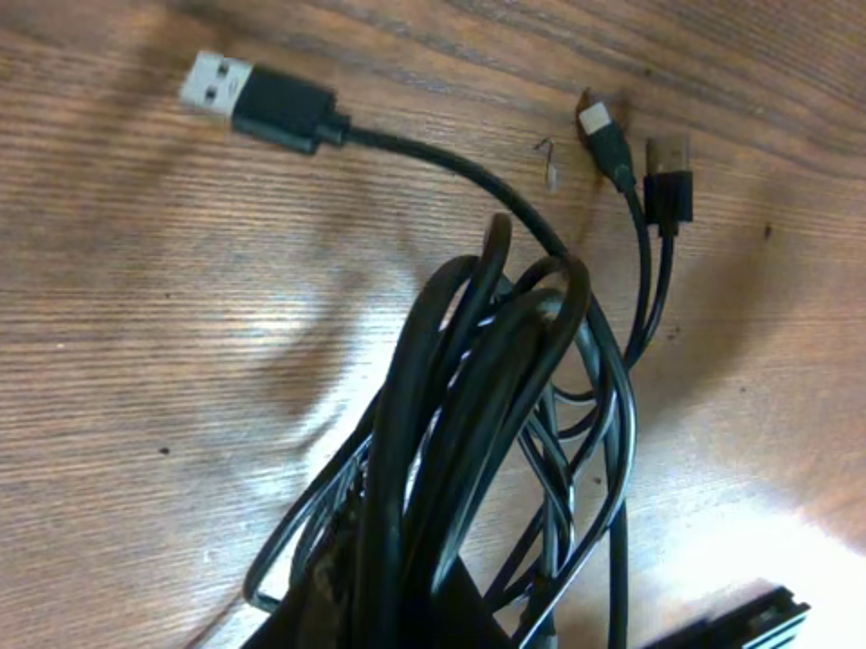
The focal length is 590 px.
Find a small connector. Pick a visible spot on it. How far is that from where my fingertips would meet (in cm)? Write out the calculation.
Where the fingertips would meet: pixel (392, 532), depth: about 9.5 cm
Small connector: pixel (278, 107), depth: about 13.1 cm
Forward = object depth - fingertip depth = 13.1 - 9.5 = 3.6 cm
Right of the fingertips: about -2.6 cm
Down from the fingertips: about -8.3 cm
Total distance = sqrt(forward^2 + right^2 + down^2) = sqrt(3.6^2 + (-2.6)^2 + (-8.3)^2) = 9.4 cm
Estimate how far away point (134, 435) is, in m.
0.153
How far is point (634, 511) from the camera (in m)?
0.300
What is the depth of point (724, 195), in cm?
23.4
